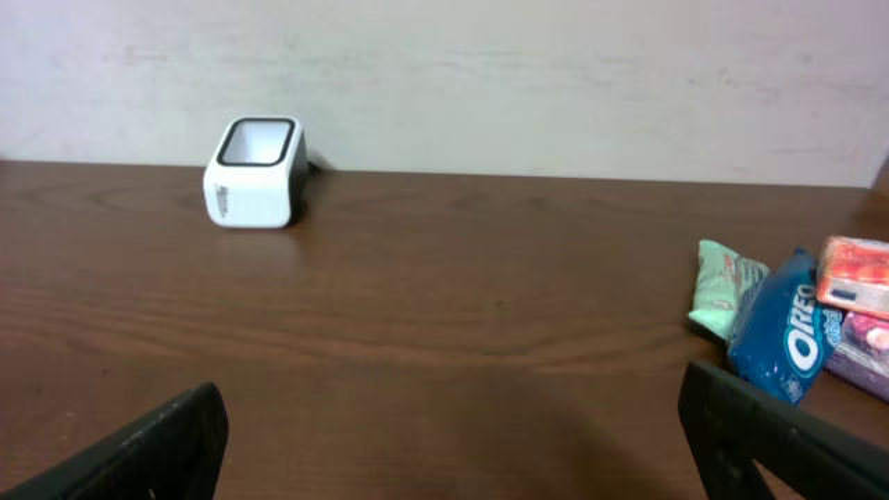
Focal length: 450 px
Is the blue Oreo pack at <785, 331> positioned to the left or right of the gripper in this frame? right
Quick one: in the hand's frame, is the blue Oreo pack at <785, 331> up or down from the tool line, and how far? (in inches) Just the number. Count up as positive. -4.0
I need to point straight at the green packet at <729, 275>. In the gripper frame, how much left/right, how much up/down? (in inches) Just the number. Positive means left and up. -9.3, -4.0
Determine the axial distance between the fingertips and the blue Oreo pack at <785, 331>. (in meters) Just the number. 0.175
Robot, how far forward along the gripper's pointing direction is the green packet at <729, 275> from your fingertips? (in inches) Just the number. 10.0
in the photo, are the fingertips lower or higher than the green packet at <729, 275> lower
